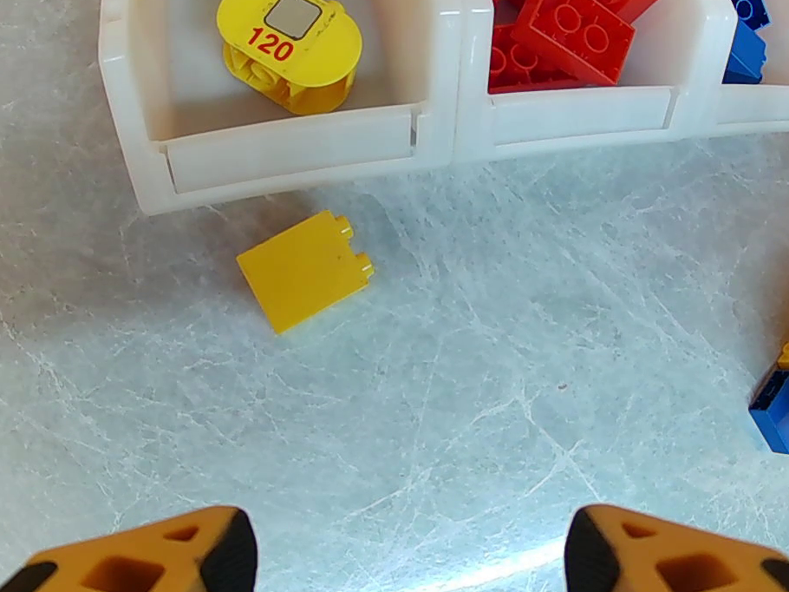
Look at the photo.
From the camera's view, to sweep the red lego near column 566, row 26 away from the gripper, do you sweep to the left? No.
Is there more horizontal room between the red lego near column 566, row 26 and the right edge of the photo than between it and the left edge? No.
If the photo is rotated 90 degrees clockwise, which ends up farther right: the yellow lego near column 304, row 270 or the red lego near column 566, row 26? The red lego.
